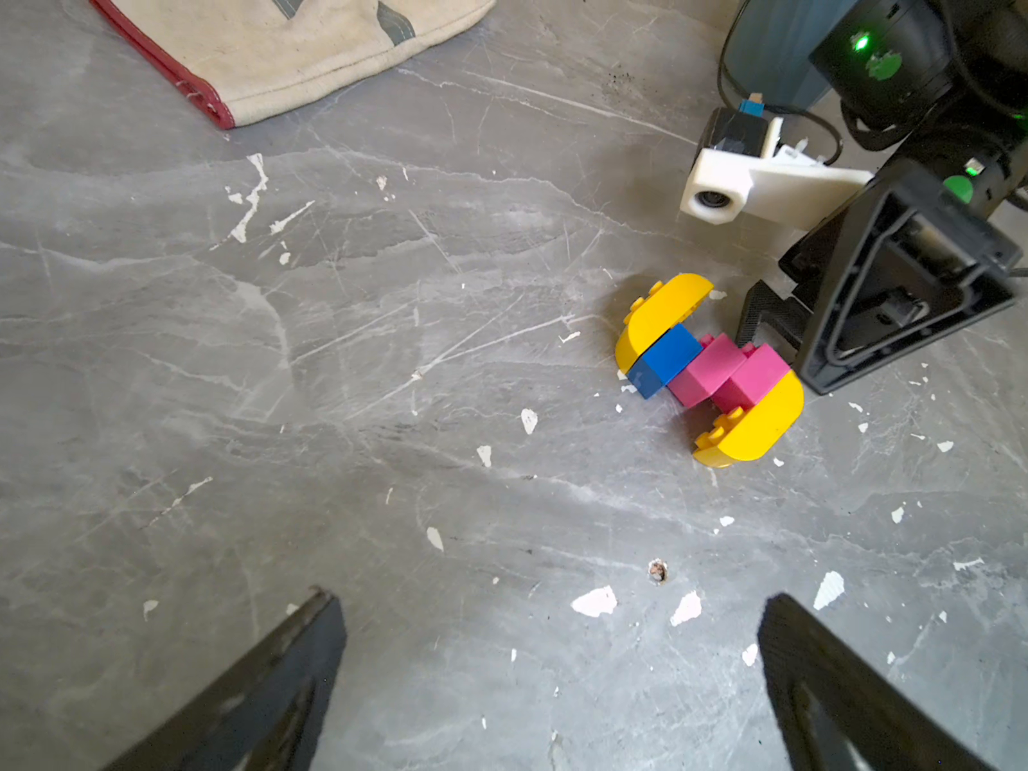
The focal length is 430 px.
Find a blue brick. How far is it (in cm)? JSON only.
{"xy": [676, 349], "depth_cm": 24.0}
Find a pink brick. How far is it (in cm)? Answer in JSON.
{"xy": [749, 383], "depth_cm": 23.4}
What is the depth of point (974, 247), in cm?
18.5
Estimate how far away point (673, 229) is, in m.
0.322
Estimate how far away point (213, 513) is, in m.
0.182
